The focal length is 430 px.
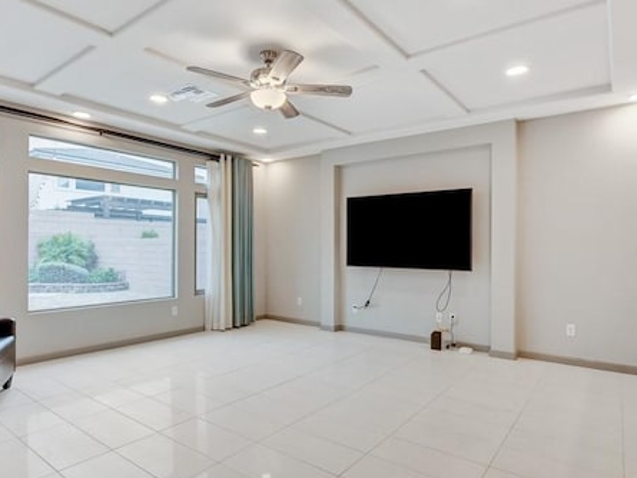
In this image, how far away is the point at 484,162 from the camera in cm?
526

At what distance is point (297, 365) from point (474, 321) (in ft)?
7.45

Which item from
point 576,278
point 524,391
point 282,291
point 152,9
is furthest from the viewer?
point 282,291

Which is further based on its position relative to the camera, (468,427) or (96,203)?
(96,203)

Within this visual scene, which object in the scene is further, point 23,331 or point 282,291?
point 282,291

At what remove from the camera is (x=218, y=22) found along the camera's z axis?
2854 millimetres

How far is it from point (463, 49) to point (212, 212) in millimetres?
4159

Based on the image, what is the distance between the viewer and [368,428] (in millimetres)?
2966

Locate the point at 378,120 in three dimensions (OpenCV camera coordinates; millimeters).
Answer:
(683, -1347, 5053)

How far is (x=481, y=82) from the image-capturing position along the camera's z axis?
3.92 metres

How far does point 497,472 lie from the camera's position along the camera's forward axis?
2.40 metres

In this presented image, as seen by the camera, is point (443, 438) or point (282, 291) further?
point (282, 291)

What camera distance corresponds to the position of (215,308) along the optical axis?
20.8 ft

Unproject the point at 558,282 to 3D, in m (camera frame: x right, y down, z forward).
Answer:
(2.60, 0.48, 4.74)

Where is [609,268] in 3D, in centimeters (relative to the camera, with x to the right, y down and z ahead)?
(293, 31, 446)

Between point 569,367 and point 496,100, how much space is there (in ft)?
9.37

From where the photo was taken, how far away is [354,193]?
6.30 meters

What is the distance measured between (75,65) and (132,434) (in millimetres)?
2877

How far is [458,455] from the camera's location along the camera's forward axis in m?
2.59

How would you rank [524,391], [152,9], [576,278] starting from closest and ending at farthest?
[152,9]
[524,391]
[576,278]

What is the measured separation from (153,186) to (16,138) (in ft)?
5.32

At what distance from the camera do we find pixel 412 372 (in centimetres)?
430

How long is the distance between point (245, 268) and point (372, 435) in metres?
4.28
